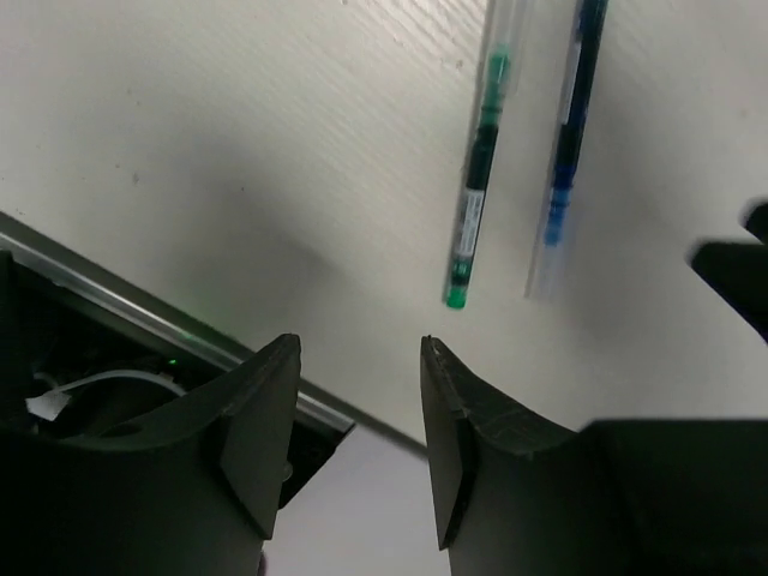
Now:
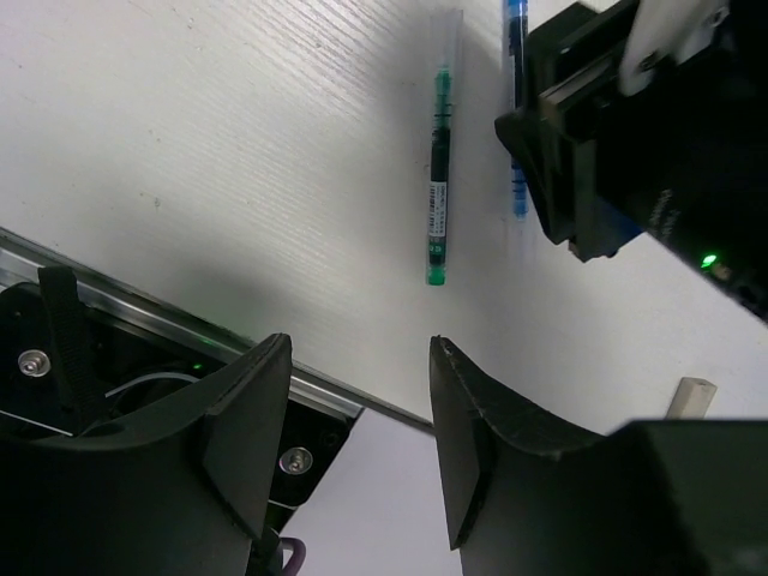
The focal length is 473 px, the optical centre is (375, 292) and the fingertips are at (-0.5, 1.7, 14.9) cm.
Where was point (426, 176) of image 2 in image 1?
[461, 180]
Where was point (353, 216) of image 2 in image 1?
[367, 217]
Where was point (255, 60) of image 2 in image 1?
[265, 12]
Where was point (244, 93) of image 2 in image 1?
[248, 53]
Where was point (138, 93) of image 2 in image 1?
[116, 42]
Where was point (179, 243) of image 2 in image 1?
[159, 225]
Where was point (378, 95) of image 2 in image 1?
[417, 72]
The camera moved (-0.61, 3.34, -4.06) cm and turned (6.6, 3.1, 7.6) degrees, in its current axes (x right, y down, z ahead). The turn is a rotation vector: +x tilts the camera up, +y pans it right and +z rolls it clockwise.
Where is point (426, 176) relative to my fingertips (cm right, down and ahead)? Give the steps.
Match in image 1: (461, 180)
Lens distortion: small
With the camera's turn undone = (461, 180) rotated by (-6.6, -3.1, -7.6) degrees = (422, 228)
Parallax in y = 228 - 176 = 52 px
Pixels from centre = 228 - 292 = -64 px
Depth = (focal length × move down - pixels from centre × move ahead) / parallax = (473 × 3.34 - (-64) × (-4.06)) / 52 = (1579.82 - 259.84) / 52 = 1319.98 / 52 = 25.4 cm
Right of the camera = (x - centre x) × depth / focal length = (426 - 375) × 25.4 / 473 = 2.7 cm
Down from the camera = (y - centre y) × depth / focal length = (176 - 292) × 25.4 / 473 = -6.2 cm
Offset = (right, down, depth) - fingertips = (2.7, -6.2, 25.4) - (-0.5, 1.7, 14.9) = (3.2, -7.9, 10.5) cm
Would closing now pinch that exact spot? no
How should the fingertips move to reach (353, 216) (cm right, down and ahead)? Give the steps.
Match in image 1: (367, 217)
Lens distortion: small
With the camera's turn undone = (367, 217) rotated by (-6.6, -3.1, -7.6) degrees = (335, 275)
Parallax in y = 275 - 216 = 59 px
Pixels from centre = 275 - 292 = -17 px
Depth = (focal length × move down - pixels from centre × move ahead) / parallax = (473 × 3.34 - (-17) × (-4.06)) / 59 = (1579.82 - 69.02) / 59 = 1510.8 / 59 = 25.6 cm
Right of the camera = (x - centre x) × depth / focal length = (353 - 375) × 25.6 / 473 = -1.2 cm
Down from the camera = (y - centre y) × depth / focal length = (216 - 292) × 25.6 / 473 = -4.1 cm
Offset = (right, down, depth) - fingertips = (-1.2, -4.1, 25.6) - (-0.5, 1.7, 14.9) = (-0.7, -5.8, 10.7) cm
Would closing now pinch that exact spot? no
